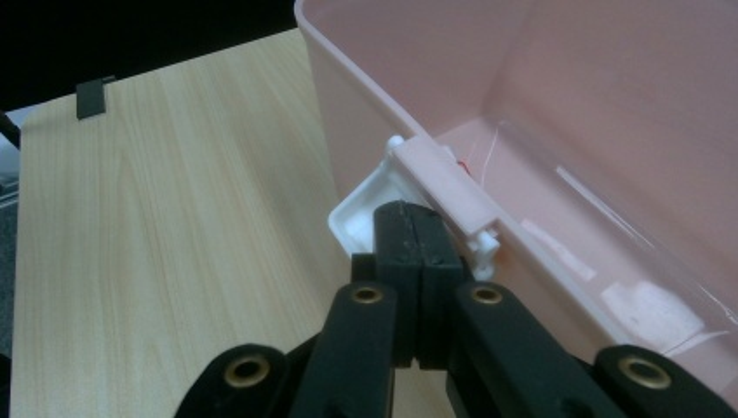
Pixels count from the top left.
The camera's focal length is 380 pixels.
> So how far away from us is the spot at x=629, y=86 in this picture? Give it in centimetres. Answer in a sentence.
In camera coordinates, the spot at x=629, y=86 has a depth of 21.1 centimetres.
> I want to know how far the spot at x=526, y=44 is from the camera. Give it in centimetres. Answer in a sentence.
The z-distance from the camera to the spot at x=526, y=44 is 24.7 centimetres.
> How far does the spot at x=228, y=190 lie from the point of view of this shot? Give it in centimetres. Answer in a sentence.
Along the camera's viewing axis, the spot at x=228, y=190 is 25.1 centimetres out.
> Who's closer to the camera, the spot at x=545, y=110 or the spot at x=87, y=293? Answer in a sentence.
For the spot at x=545, y=110 versus the spot at x=87, y=293, closer to the camera is the spot at x=87, y=293.
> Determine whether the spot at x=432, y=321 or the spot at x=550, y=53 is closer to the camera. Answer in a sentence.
Between the spot at x=432, y=321 and the spot at x=550, y=53, the one more in the foreground is the spot at x=432, y=321.
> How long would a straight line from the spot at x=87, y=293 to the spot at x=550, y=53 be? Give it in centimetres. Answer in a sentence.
The 3D distance between the spot at x=87, y=293 and the spot at x=550, y=53 comes to 31.6 centimetres.
